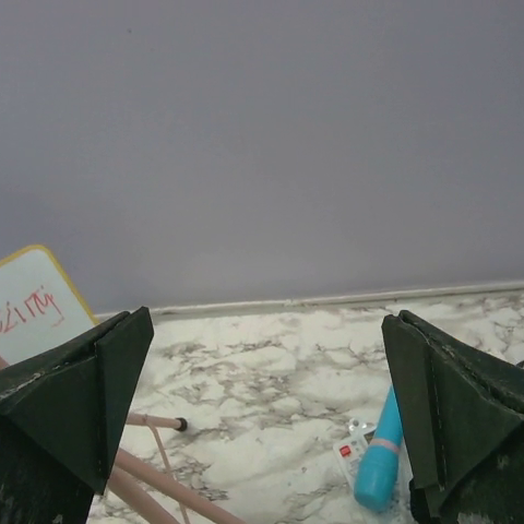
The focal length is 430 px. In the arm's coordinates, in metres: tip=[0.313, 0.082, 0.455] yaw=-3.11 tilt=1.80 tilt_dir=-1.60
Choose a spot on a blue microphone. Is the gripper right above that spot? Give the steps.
Blue microphone: pixel (381, 464)
Where the gripper would land: below the picture
Offset right in the picture: about 0.019 m
Offset up in the picture: about 0.149 m
Picture right, in the arm's axes = (cos(yaw), sin(yaw)) = (cos(-3.11), sin(-3.11)) = (-1.000, -0.032)
Picture up, in the arm's axes = (-sin(yaw), cos(yaw)) = (0.032, -1.000)
Move = offset right * picture right + offset up * picture up = 0.019 * (-1.000, -0.032) + 0.149 * (0.032, -1.000) = (-0.014, -0.150) m
Goal = tip + move = (0.313, 0.082) + (-0.014, -0.150) = (0.299, -0.068) m
Distance to move = sqrt((-0.014)^2 + (-0.150)^2) = 0.151 m
Lined up (within 0.02 m)? 0.151 >= 0.02, so no
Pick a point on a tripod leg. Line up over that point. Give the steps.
Tripod leg: pixel (161, 477)
Where the gripper would land: below the picture
Offset right in the picture: about -0.163 m
Offset up in the picture: about 0.079 m
Picture right, in the arm's axes = (cos(yaw), sin(yaw)) = (cos(-3.11), sin(-3.11)) = (-1.000, -0.032)
Picture up, in the arm's axes = (-sin(yaw), cos(yaw)) = (0.032, -1.000)
Move = offset right * picture right + offset up * picture up = -0.163 * (-1.000, -0.032) + 0.079 * (0.032, -1.000) = (0.166, -0.074) m
Goal = tip + move = (0.313, 0.082) + (0.166, -0.074) = (0.479, 0.008) m
Distance to move = sqrt(0.166^2 + (-0.074)^2) = 0.182 m
Lined up before the move (within 0.02 m)? 0.182 >= 0.02, so no
